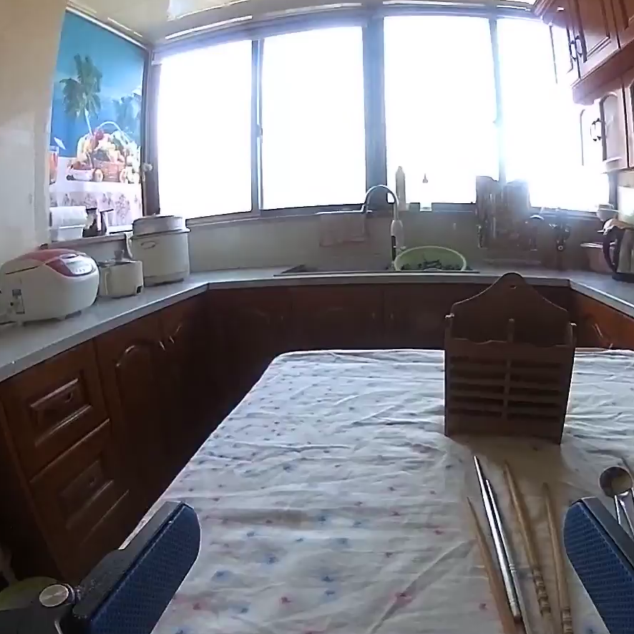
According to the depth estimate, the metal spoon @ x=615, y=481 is 382mm from the camera.
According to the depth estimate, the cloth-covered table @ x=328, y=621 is 262mm from the camera.
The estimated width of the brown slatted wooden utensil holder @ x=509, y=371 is 149mm.
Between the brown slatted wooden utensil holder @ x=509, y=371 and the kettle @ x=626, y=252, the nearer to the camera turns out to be the brown slatted wooden utensil holder.
